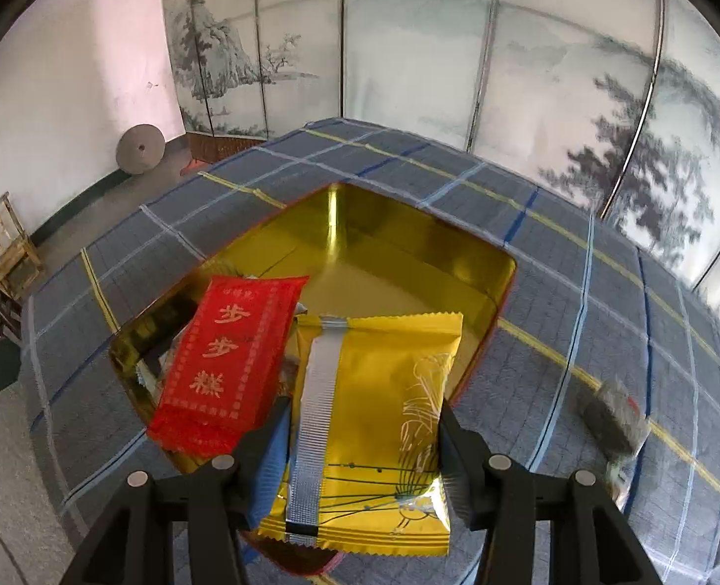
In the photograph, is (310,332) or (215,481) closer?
(215,481)

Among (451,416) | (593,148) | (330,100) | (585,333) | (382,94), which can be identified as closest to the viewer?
(451,416)

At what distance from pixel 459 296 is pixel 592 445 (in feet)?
0.53

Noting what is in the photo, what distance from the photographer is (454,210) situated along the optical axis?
1.099ft

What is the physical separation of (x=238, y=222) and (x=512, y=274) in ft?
0.88

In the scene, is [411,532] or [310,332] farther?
[310,332]

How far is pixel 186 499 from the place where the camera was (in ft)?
0.18

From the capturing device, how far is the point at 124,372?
141 millimetres

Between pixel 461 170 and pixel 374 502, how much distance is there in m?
0.46

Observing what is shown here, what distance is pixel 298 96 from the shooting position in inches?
42.99

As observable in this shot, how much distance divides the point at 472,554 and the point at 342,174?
1.360 feet

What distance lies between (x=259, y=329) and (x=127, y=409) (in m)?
0.13

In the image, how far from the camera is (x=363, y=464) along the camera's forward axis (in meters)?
0.09

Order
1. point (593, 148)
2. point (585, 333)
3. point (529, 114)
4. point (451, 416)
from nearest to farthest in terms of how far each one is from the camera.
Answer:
point (451, 416) → point (585, 333) → point (593, 148) → point (529, 114)

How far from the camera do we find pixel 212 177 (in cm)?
39.2

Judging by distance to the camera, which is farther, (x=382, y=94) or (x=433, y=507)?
(x=382, y=94)

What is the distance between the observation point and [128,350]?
0.500 feet

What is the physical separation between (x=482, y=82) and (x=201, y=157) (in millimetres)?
1858

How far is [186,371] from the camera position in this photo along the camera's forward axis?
0.12m

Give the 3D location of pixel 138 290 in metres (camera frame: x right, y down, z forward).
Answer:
(-0.211, -0.008, 0.235)

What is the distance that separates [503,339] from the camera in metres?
0.21

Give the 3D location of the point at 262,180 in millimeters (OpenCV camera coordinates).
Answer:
(-129, -152, 374)

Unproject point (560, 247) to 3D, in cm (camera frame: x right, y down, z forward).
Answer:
(24.0, -5.9, 30.6)
